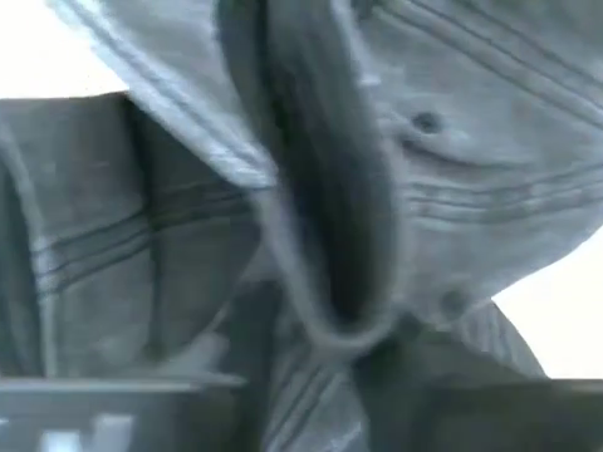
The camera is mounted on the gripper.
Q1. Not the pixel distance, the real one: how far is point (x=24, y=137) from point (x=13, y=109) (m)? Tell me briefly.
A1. Between point (x=24, y=137) and point (x=13, y=109), the distance is 0.006 metres.

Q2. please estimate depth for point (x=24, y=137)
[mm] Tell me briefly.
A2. The depth of point (x=24, y=137) is 84 millimetres.

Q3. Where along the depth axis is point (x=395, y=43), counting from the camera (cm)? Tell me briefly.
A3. The camera is separated from point (x=395, y=43) by 12.6 centimetres.

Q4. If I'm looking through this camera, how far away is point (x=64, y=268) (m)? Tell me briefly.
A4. Relative to the camera, point (x=64, y=268) sits at a depth of 0.091 metres.

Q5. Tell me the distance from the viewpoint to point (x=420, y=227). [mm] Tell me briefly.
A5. Point (x=420, y=227) is at a depth of 123 millimetres.

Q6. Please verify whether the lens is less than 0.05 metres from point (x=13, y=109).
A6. no

